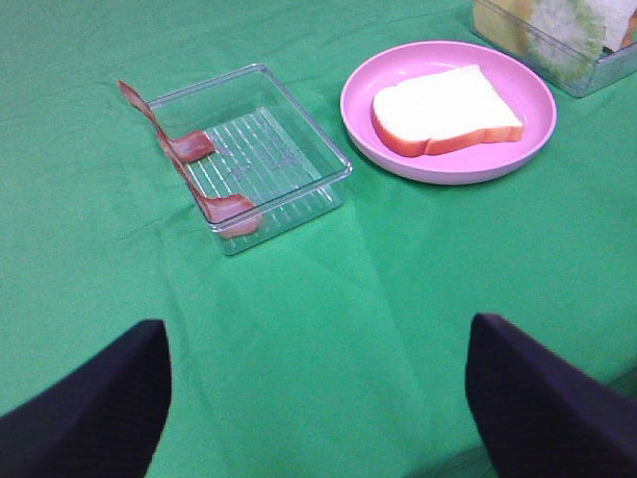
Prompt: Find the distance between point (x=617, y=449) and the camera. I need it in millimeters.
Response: 68 mm

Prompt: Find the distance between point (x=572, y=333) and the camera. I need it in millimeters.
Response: 388 mm

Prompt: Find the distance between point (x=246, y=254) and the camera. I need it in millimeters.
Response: 447 mm

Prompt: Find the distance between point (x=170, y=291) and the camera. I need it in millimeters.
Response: 428 mm

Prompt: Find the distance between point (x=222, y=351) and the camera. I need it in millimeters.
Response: 393 mm

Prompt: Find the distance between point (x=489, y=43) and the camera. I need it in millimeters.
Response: 627 mm

